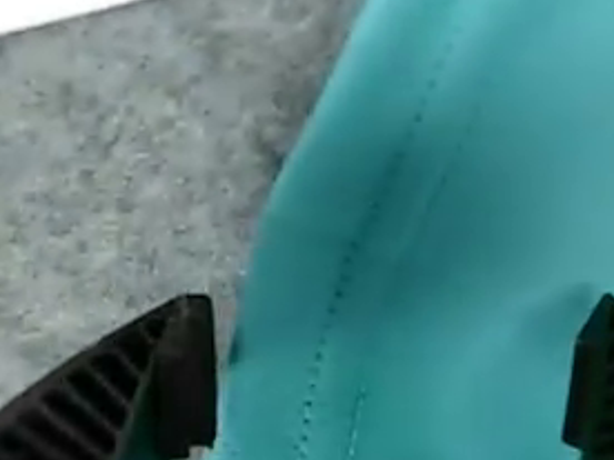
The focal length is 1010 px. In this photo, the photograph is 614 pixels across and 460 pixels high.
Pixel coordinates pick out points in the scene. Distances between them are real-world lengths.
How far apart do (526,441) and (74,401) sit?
0.247 feet

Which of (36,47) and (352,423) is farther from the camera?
(352,423)

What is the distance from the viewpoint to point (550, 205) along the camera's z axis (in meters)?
0.14

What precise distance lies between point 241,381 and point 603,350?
4.8 cm

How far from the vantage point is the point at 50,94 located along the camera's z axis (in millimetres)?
126

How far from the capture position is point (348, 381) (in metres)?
0.14

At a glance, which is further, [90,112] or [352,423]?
[352,423]

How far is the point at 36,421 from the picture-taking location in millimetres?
104

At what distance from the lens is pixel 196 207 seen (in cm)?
13.6

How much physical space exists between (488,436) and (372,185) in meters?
0.05

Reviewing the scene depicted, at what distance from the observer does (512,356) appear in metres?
0.14

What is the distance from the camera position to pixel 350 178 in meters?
0.13

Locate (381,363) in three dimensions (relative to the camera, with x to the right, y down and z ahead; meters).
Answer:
(0.010, 0.019, 0.145)

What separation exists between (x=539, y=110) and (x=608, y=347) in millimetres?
30

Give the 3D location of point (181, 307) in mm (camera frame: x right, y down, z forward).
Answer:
(-15, 9, 123)

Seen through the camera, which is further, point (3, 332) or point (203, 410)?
point (3, 332)

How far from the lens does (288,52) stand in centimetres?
12.3

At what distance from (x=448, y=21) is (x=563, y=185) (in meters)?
0.03

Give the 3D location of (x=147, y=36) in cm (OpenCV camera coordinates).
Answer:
(-1.9, -2.4, 12.2)

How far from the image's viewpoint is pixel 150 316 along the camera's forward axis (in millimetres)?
121

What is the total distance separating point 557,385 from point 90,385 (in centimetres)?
6.9
